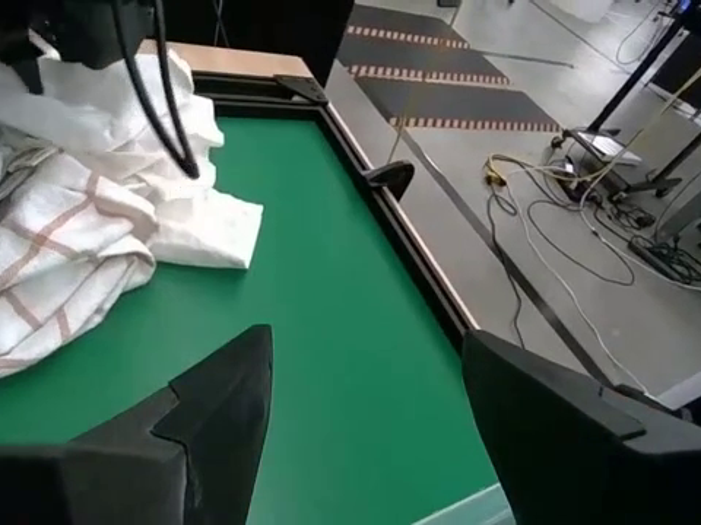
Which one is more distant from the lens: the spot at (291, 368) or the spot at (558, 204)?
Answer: The spot at (558, 204)
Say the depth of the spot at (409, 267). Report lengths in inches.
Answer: Approximately 19.5 in
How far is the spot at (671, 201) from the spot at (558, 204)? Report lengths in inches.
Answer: Approximately 31.4 in
